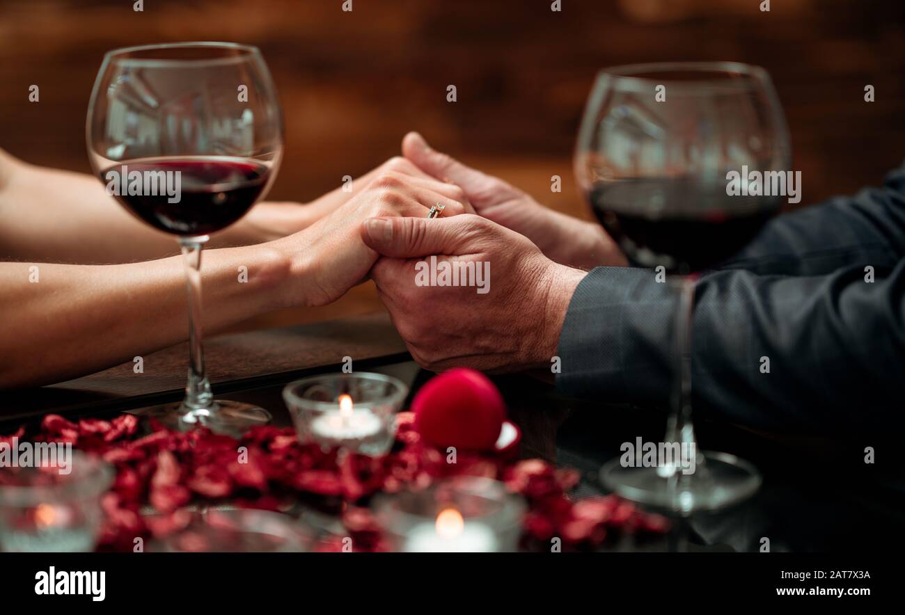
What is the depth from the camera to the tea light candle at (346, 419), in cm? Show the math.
Edge pixels: (311, 422), (381, 422)
True size across the line of sight ~ 5.4 cm
Size in pixels = 381 - 311 = 70 px
Focal length ~ 990 px
Depth = focal length * true size / size in pixels = 990 * 5.4 / 70 = 76.4 cm
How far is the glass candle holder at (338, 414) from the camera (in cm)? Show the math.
Edge pixels: (282, 395), (407, 395)
True size across the line of sight ~ 9.6 cm
Size in pixels = 407 - 282 = 125 px
Depth = focal length * true size / size in pixels = 990 * 9.6 / 125 = 76.0 cm
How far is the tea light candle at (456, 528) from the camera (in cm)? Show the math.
Edge pixels: (404, 540), (497, 540)
True size across the line of sight ~ 5.5 cm
Size in pixels = 497 - 404 = 93 px
Depth = focal length * true size / size in pixels = 990 * 5.5 / 93 = 58.5 cm
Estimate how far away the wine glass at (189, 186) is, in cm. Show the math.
Edge pixels: (189, 41), (189, 430)
True size across the line of sight ~ 31.3 cm
Size in pixels = 430 - 41 = 389 px
Depth = focal length * true size / size in pixels = 990 * 31.3 / 389 = 79.7 cm
